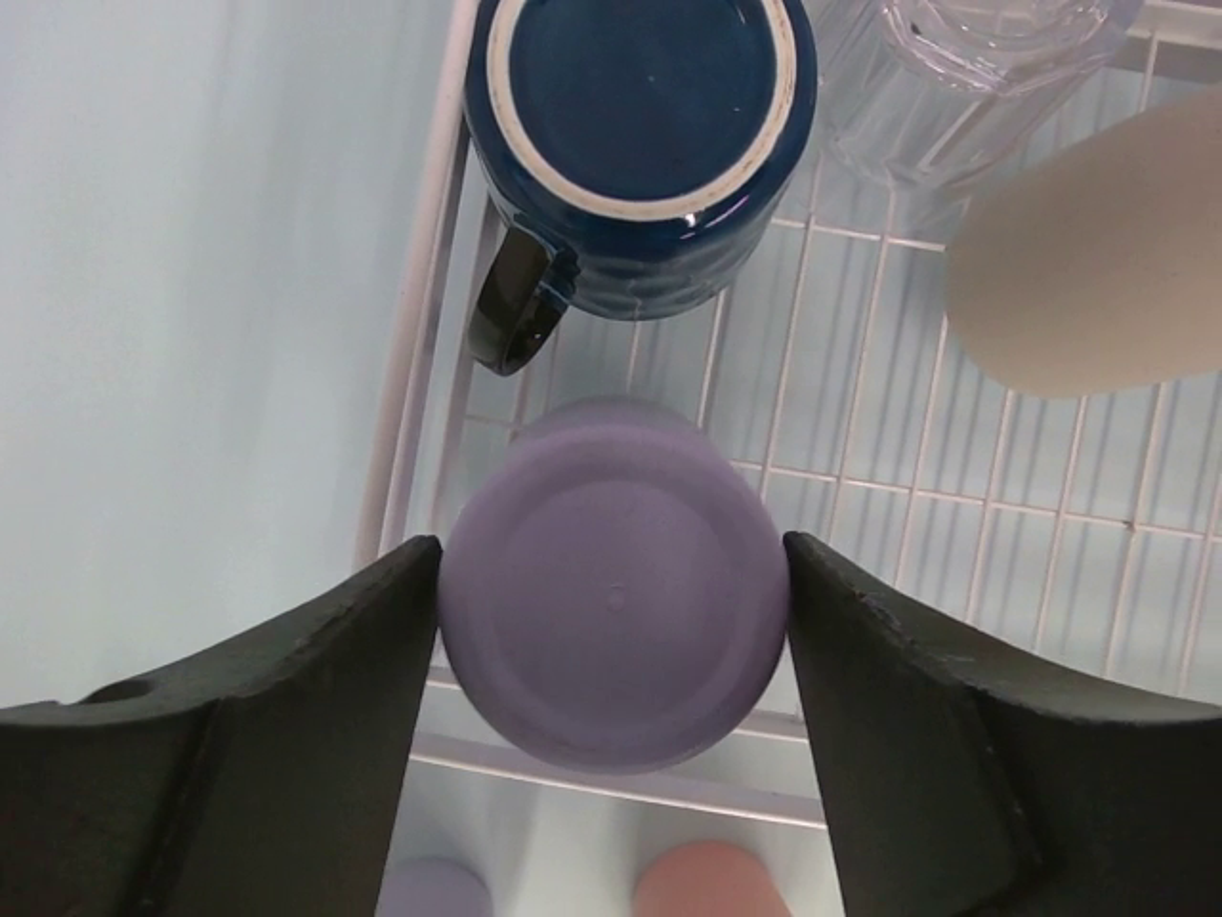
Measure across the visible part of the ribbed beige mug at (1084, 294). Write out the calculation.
Real size ≈ 7.3 cm
Edges: (1084, 142), (1084, 394)
Apparent size = 394 - 142 = 252 px
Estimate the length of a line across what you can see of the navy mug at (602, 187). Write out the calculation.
Real size ≈ 6.8 cm
Edges: (491, 187), (783, 187)
Apparent size = 783 - 491 = 292 px
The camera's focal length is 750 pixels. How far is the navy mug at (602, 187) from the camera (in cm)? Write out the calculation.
Depth = focal length · real size / apparent size = 750 · 6.8 / 292 = 17.5 cm
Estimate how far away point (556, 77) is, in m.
0.168
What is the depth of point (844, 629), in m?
0.107
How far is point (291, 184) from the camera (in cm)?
29.3
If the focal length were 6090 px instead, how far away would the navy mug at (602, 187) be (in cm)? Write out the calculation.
Depth = focal length · real size / apparent size = 6090 · 6.8 / 292 = 141.8 cm
